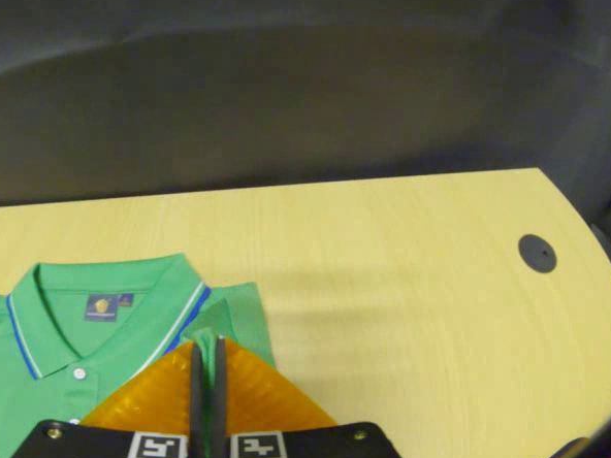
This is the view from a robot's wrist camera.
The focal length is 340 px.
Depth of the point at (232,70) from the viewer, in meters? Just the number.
0.223
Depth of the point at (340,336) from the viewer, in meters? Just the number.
0.227
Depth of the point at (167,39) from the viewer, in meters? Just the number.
0.186
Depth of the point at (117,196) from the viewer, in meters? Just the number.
0.304
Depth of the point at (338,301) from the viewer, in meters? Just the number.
0.248
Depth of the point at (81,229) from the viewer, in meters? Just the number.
0.267
